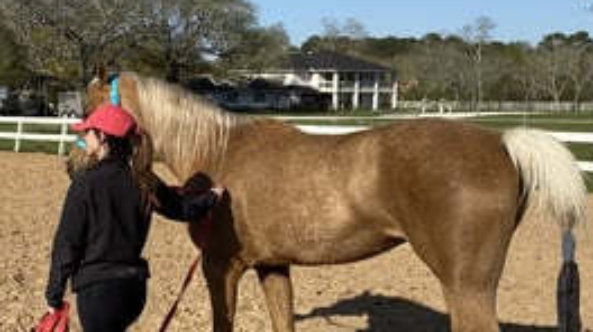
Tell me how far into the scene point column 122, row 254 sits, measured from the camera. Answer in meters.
approximately 3.952 meters
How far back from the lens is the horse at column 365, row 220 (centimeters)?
approximately 446.7 centimeters
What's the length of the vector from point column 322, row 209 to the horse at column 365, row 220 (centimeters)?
approximately 19.0 centimeters
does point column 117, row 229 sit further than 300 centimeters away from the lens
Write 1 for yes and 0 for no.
1
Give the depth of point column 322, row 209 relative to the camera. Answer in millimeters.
approximately 4532 millimeters
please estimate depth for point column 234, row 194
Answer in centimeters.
approximately 471.9 centimeters
